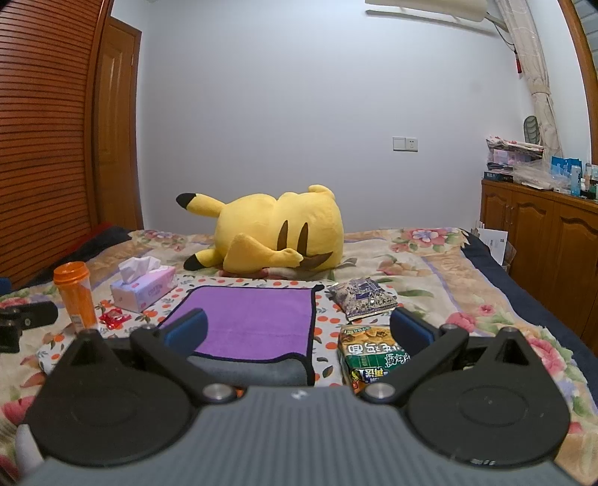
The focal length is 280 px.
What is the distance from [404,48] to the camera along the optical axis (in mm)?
1444

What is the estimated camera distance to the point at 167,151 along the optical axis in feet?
6.000

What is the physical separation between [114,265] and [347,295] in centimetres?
73.8

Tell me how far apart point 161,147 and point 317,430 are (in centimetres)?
220.6

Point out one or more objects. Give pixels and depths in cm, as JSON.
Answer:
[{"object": "red wrapper", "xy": [114, 317], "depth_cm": 46.7}]

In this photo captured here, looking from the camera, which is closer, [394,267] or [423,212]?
[394,267]

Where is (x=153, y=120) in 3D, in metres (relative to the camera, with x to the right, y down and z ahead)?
(-1.126, -0.958, 1.768)

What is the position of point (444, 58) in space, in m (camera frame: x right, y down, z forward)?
(1.013, -1.304, 1.420)

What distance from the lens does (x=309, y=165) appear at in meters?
1.756

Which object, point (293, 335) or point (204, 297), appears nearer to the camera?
point (293, 335)

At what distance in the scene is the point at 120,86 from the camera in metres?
1.484

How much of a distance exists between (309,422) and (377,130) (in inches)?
72.53

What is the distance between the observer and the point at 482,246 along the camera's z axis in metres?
0.893

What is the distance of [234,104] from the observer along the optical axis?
1.688 metres

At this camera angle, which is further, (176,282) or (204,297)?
(176,282)

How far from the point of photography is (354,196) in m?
1.778

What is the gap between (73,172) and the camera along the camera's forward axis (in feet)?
2.573

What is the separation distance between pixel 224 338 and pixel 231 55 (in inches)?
75.32
